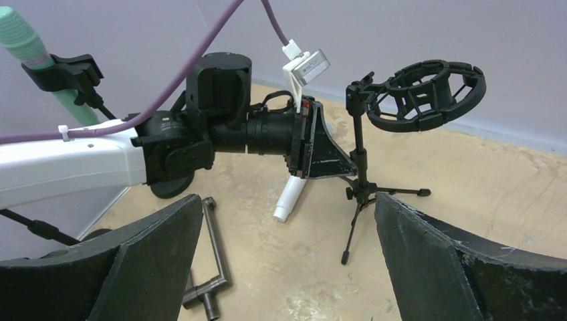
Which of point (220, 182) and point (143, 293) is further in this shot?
point (220, 182)

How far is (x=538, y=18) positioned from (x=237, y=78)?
0.430 metres

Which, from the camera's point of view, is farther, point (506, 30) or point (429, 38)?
point (429, 38)

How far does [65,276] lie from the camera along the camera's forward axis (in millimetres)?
60

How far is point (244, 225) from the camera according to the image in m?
0.568

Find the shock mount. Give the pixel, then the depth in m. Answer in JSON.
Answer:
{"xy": [428, 93], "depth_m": 0.253}

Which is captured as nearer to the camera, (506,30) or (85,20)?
(506,30)

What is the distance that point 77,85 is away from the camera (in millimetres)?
446

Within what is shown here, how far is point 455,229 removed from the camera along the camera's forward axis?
0.323 feet

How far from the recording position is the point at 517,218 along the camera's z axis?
45.3 cm

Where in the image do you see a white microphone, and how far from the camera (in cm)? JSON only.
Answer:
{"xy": [289, 197], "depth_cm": 54.8}

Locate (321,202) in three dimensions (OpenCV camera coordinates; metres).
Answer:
(0.063, 0.072, 0.556)

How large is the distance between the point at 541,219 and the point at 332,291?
1.122ft

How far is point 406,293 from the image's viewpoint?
11.3cm

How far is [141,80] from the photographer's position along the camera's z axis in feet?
2.364

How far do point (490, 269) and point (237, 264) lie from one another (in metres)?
0.503

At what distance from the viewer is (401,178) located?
1.788 ft

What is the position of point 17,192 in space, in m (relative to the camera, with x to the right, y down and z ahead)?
(-0.236, 0.024, 0.249)

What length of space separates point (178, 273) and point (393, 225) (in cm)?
9.3
